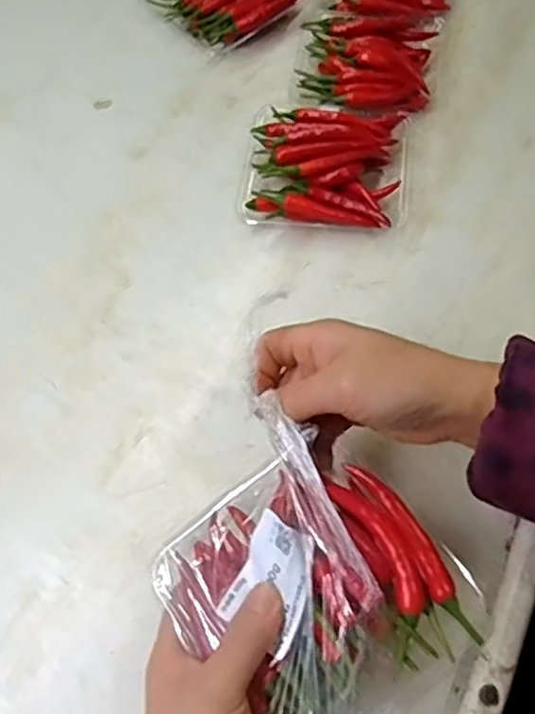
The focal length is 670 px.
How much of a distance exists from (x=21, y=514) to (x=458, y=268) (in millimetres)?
339

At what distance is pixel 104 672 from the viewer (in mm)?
381

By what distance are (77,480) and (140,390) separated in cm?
7.1

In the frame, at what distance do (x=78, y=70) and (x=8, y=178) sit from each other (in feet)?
0.431

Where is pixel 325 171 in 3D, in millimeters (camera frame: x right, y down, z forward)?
(43, -140, 503)

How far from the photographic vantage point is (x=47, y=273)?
511 millimetres

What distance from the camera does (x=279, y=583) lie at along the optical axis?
0.325 meters

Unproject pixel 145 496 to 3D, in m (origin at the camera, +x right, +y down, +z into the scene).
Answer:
(-0.076, 0.087, 0.424)

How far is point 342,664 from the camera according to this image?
0.311 metres

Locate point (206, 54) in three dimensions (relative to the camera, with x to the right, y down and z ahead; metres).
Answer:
(-0.056, -0.278, 0.611)

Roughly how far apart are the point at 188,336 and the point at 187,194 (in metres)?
0.132

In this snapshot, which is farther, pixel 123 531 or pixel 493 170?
pixel 493 170

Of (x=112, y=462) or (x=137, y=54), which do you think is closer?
(x=112, y=462)

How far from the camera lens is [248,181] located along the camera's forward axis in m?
0.527

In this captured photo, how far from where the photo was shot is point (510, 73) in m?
0.590

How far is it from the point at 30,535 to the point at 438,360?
26.5cm

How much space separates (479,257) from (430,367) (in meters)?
0.192

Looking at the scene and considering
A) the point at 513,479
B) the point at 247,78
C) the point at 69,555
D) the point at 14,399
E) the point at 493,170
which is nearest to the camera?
the point at 513,479

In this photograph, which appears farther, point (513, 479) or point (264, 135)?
point (264, 135)

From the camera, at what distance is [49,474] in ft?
1.413

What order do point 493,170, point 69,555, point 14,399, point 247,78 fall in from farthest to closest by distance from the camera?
point 247,78 → point 493,170 → point 14,399 → point 69,555

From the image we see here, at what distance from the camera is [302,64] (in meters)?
0.580

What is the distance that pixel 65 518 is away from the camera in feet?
1.374
